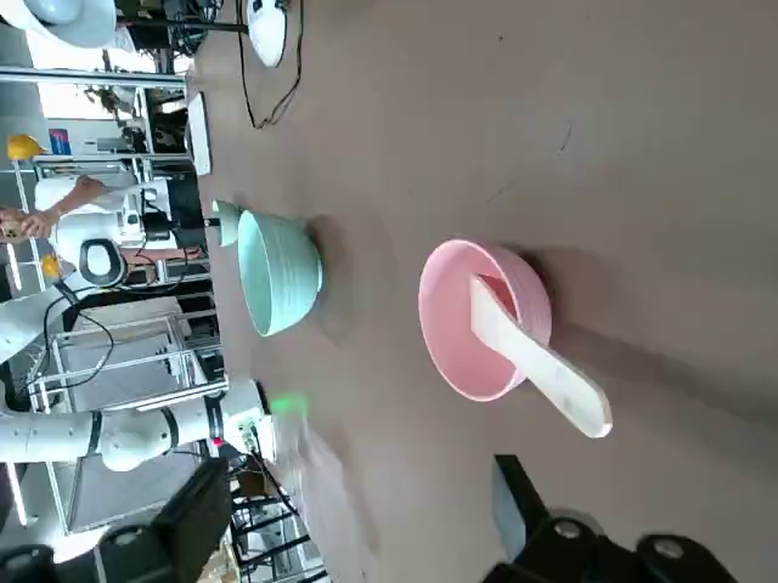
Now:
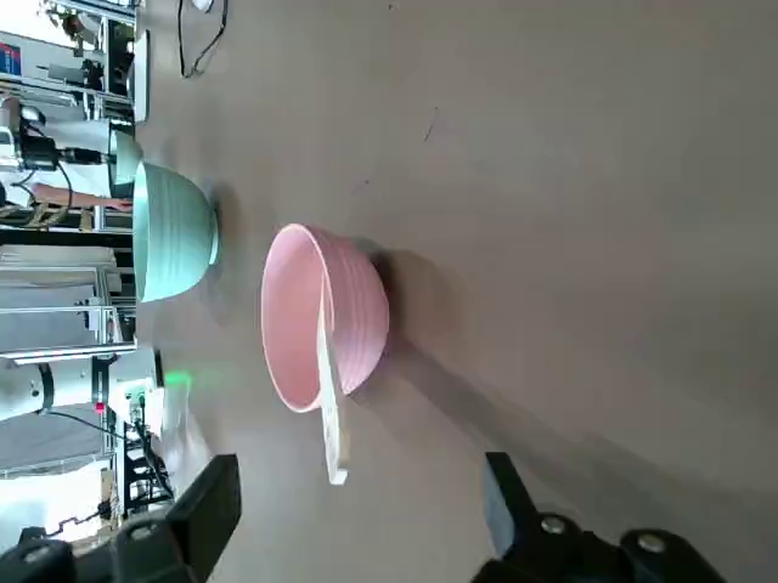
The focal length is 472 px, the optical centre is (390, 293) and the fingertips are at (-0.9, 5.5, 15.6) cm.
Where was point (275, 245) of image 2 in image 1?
[431, 262]
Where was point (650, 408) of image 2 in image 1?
out of view
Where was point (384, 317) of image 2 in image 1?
[547, 307]
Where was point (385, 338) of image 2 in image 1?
[551, 326]
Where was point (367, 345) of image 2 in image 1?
[543, 333]
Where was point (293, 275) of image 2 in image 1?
[449, 283]
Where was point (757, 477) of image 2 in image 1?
out of view
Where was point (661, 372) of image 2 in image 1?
out of view
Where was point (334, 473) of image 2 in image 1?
[599, 430]
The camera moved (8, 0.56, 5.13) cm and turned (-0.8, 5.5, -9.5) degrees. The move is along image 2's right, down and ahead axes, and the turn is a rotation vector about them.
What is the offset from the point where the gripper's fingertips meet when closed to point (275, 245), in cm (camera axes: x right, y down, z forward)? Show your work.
Match in image 1: (431, 262)
Lens distortion: small
With the camera's turn undone = (431, 262) rotated by (0.8, -5.5, 9.5) degrees = (391, 259)
Shift in x = 391 − 275 = 116 px
Pixels from centre = 391 − 390 = 1 px
Depth = (focal length × move right − pixels from centre × move ahead) / shift = (472 × 8 − 1 × 5.13) / 116 = (3776 − 5.13) / 116 = 3770.87 / 116 = 32.5 cm
Right of the camera = (x − centre x) × depth / focal length = (275 − 390) × 32.5 / 472 = -7.9 cm
Down from the camera = (y − centre y) × depth / focal length = (245 − 293) × 32.5 / 472 = -3.3 cm
From the fingertips = (right, down, depth) − fingertips = (-7.9, -3.3, 32.5) − (-0.9, 5.5, 15.6) = (-7.0, -8.8, 16.9) cm
Is that point where the fingertips would close? no
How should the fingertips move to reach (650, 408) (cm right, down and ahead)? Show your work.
Match in image 1: out of view, so can't triangulate
Estimated depth ≈ 16.9 cm
Right of the camera = (x − centre x) × depth / focal length = (650 − 390) × 16.9 / 472 = 9.3 cm
Down from the camera = (y − centre y) × depth / focal length = (408 − 293) × 16.9 / 472 = 4.1 cm
From the fingertips = (right, down, depth) − fingertips = (9.3, 4.1, 16.9) − (-0.9, 5.5, 15.6) = (10.2, -1.4, 1.3) cm
Is that point where the fingertips would close? no
